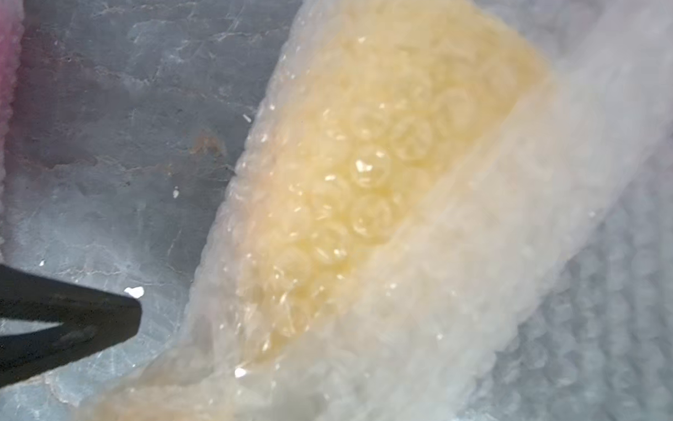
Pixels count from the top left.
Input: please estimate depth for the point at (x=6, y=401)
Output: 0.177 metres
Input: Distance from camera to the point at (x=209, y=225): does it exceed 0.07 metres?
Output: yep
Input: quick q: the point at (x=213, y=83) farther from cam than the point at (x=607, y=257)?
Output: yep
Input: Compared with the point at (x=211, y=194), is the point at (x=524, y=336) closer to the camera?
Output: yep
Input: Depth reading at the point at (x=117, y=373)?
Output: 0.173 metres
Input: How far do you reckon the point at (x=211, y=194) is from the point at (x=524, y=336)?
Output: 0.150 metres
